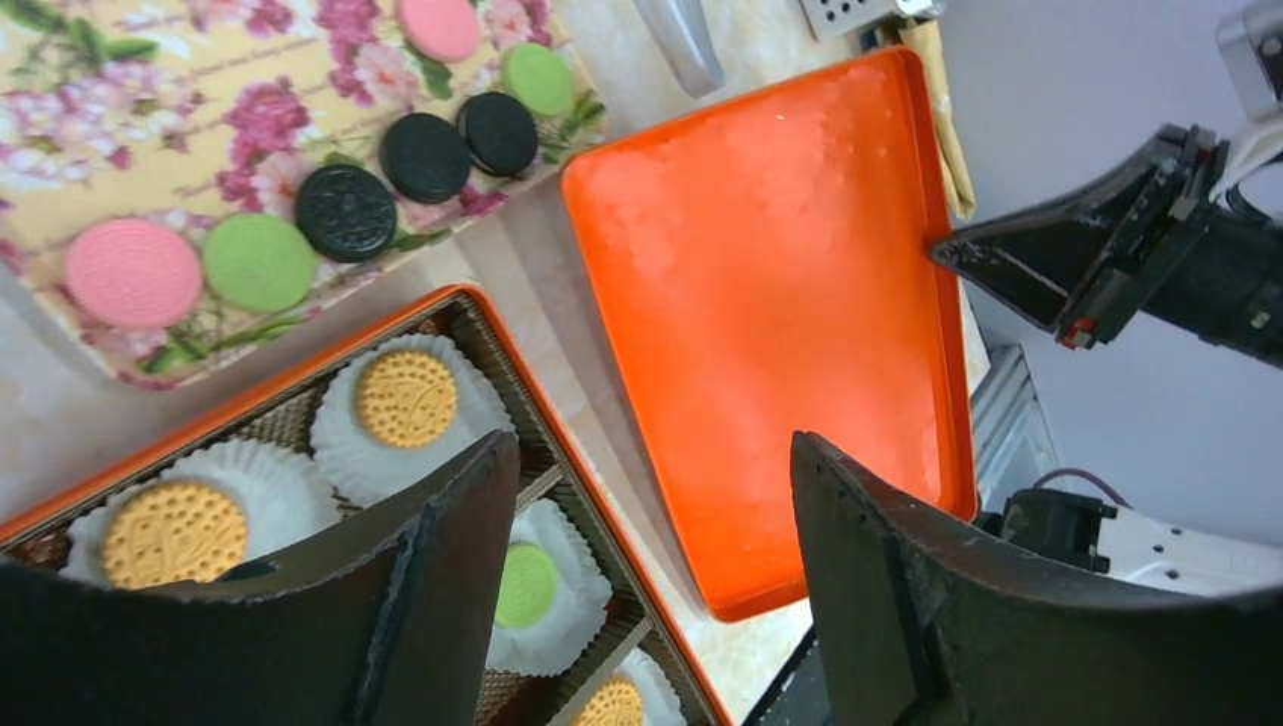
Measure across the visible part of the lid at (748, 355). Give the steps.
True size ~ 20.6 cm
Edge pixels: (630, 395), (955, 286)
Size in pixels = sqrt((955 - 630)**2 + (395 - 286)**2) = 343 px
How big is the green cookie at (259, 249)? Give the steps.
True size ~ 4.3 cm
Edge pixels: (259, 214), (259, 310)
Size in pixels = 310 - 214 = 96 px
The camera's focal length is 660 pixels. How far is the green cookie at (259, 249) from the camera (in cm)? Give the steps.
Distance = focal length * true size / size in pixels = 660 * 4.3 / 96 = 29.6 cm
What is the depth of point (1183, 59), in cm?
57.9
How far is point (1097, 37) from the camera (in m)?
0.610
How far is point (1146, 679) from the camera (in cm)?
4.7
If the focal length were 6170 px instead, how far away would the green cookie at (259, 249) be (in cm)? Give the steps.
Distance = focal length * true size / size in pixels = 6170 * 4.3 / 96 = 276.4 cm
